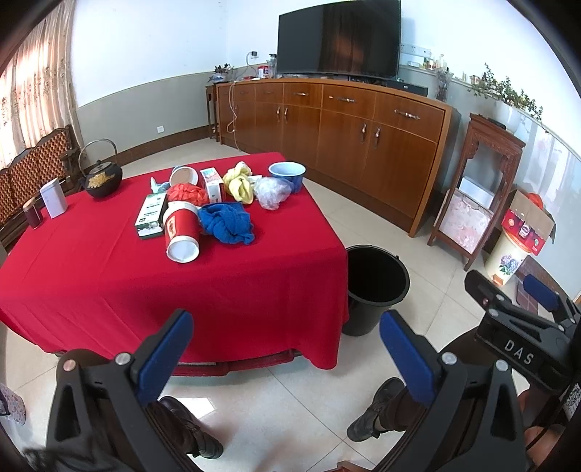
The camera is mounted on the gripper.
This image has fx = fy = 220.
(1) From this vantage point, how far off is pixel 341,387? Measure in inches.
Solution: 22.2
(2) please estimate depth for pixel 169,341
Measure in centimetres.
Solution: 8.3
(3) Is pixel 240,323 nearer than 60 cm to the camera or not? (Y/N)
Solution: Y
